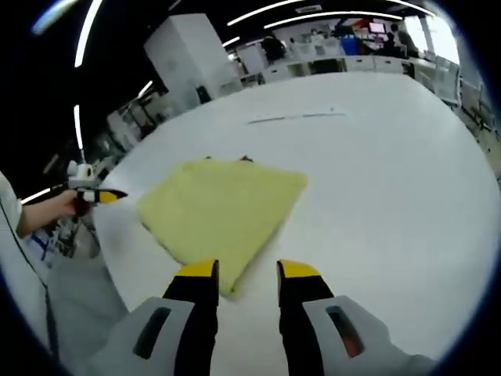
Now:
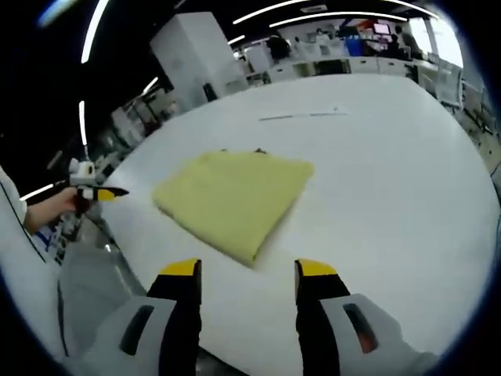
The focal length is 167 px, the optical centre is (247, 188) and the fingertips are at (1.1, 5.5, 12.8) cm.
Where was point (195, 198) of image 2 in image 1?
[175, 212]
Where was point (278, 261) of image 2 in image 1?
[268, 282]
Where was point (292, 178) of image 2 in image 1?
[282, 192]
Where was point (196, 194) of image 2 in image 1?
[177, 208]
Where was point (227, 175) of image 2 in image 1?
[210, 186]
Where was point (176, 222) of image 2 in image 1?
[155, 238]
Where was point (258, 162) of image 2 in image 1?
[245, 171]
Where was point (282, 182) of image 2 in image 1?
[270, 196]
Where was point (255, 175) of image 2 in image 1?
[240, 187]
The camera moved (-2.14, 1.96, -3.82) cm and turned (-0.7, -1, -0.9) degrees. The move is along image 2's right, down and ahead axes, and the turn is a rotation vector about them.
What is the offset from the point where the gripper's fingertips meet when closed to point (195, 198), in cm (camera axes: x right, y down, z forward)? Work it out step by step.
In image 1: (175, 212)
Lens distortion: too large to triangulate
Estimated depth ≈ 33.6 cm
Right of the camera ≈ -10.9 cm
Down from the camera ≈ 2.1 cm
From the fingertips = (right, down, depth) - fingertips = (-10.9, 2.1, 33.6) - (1.1, 5.5, 12.8) = (-12.0, -3.4, 20.8) cm
Is that point where the fingertips would close? no
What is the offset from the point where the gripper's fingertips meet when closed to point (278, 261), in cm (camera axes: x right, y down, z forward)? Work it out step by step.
In image 1: (268, 282)
Lens distortion: too large to triangulate
Estimated depth ≈ 19.3 cm
Right of the camera ≈ 3.8 cm
Down from the camera ≈ 9.1 cm
From the fingertips = (right, down, depth) - fingertips = (3.8, 9.1, 19.3) - (1.1, 5.5, 12.8) = (2.7, 3.6, 6.5) cm
Is that point where the fingertips would close? no
